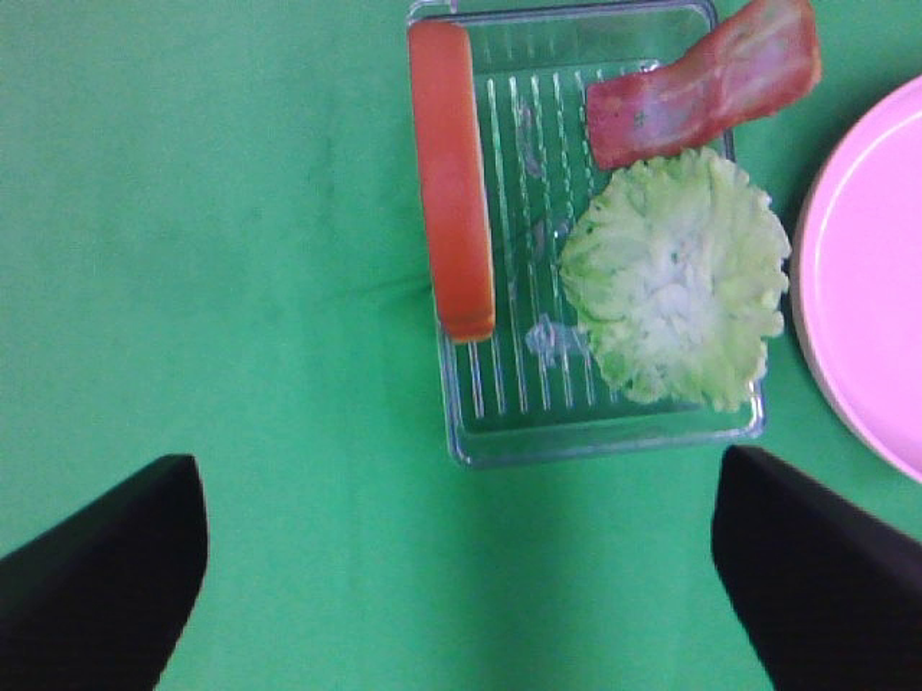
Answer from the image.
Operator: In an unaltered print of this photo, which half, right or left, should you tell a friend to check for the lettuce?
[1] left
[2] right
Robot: 2
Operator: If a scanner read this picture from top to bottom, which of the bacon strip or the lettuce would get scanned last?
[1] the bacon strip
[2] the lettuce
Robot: 2
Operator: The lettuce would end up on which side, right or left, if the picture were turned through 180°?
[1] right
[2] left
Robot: 2
